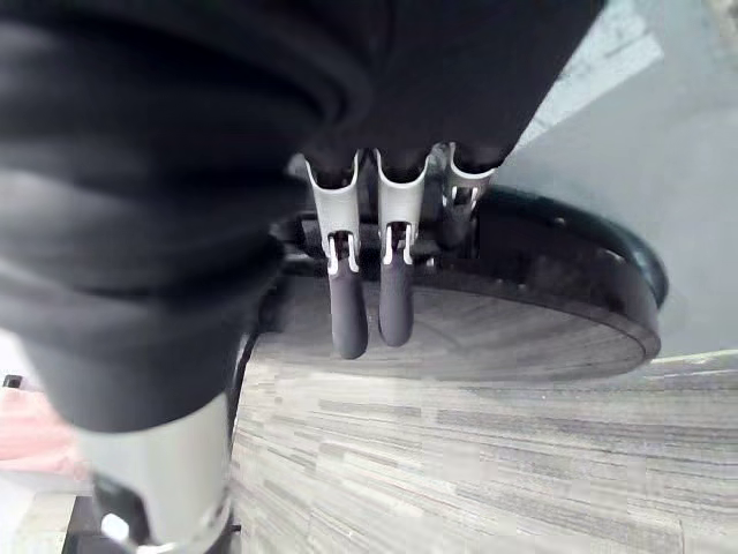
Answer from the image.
What is the depth value of the spot at pixel [128, 412] (inches)? No need to be exact. -> about 3 in
In the actual world, the spot at pixel [650, 100] is how far from the spot at pixel [731, 272] (inches)? No need to be exact. -> about 8 in
Does the spot at pixel [162, 181] or the spot at pixel [695, 24] sit farther from the camera? -> the spot at pixel [695, 24]
Is the spot at pixel [650, 100] in front of the spot at pixel [731, 272], as seen from the camera? True or false? -> true
Could you check which is nearer to the camera, the spot at pixel [249, 202] or the spot at pixel [527, 500]? -> the spot at pixel [249, 202]
